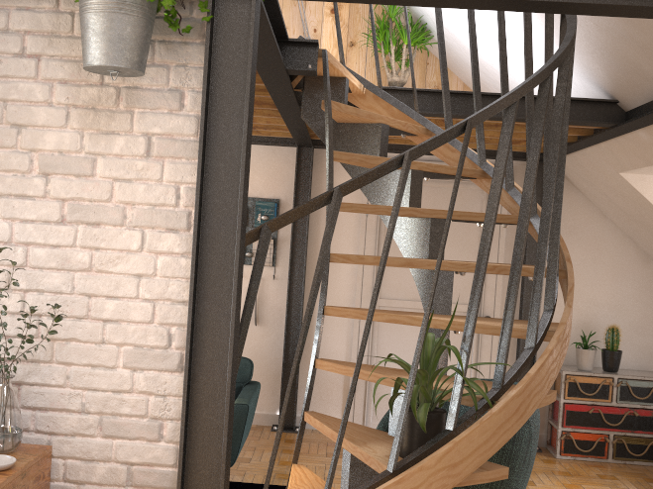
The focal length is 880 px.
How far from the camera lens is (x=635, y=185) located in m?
6.05

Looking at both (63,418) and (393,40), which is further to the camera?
(393,40)

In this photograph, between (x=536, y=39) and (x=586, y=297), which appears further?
(x=586, y=297)

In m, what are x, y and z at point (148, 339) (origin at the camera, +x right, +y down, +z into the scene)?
(-0.54, 0.29, 2.63)

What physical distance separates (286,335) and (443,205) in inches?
66.4

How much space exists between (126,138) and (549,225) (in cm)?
161

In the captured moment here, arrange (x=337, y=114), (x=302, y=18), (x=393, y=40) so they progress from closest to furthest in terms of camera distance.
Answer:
(x=337, y=114)
(x=393, y=40)
(x=302, y=18)

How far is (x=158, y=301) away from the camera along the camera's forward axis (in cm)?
263

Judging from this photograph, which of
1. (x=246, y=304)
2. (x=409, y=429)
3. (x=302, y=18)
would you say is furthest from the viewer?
(x=302, y=18)

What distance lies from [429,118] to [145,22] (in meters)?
3.08

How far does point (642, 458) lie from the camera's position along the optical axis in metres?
6.95

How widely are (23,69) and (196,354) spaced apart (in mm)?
1010

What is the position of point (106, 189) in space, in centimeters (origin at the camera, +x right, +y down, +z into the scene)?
(-66, -17, 263)

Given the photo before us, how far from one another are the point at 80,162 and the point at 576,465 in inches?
208

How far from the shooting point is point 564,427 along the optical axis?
22.8 feet

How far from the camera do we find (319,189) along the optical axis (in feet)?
24.1

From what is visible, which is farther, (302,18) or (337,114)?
(302,18)

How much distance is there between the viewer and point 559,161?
3537 millimetres

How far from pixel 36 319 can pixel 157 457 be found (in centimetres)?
56

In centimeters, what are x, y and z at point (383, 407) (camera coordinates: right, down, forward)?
(48, 136, 735)

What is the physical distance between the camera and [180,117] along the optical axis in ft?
8.60

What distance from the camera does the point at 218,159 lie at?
258 cm

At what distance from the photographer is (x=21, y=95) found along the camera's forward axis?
8.63 feet
